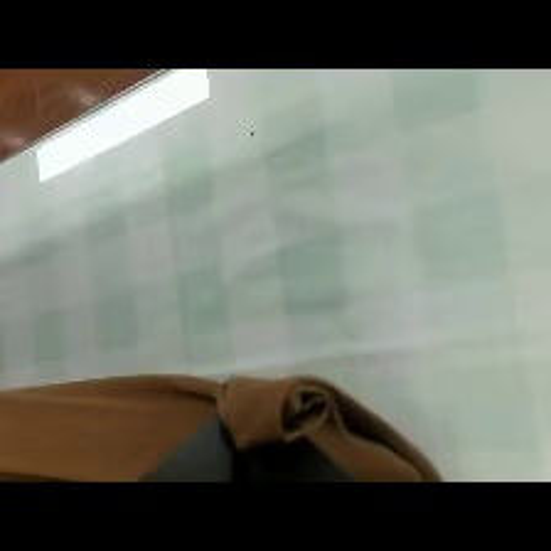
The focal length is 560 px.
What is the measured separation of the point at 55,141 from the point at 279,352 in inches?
10.02

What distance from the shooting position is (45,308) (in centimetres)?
44.6

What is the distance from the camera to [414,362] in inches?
10.95

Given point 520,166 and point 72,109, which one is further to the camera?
point 72,109

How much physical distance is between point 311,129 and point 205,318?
129 mm

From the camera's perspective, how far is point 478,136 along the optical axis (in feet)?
0.86

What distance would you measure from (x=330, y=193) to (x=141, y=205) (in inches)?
5.58

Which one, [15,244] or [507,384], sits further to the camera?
[15,244]

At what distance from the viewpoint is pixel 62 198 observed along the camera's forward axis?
0.43m

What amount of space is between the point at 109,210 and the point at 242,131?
12.1 centimetres

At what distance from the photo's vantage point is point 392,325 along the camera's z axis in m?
0.28

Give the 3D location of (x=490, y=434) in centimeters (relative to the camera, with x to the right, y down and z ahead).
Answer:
(11.5, 5.9, 25.8)

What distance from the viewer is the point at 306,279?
31.3cm

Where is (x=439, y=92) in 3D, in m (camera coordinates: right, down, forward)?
(0.096, -0.103, 0.273)

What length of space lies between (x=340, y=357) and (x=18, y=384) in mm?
290

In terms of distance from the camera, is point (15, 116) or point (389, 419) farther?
point (15, 116)

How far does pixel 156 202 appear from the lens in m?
0.38

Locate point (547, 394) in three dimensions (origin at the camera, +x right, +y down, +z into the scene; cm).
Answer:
(13.3, 3.8, 24.5)

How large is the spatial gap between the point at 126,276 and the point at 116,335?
1.69 inches

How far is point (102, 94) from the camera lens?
40.6 centimetres

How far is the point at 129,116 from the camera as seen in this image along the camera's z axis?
1.285ft
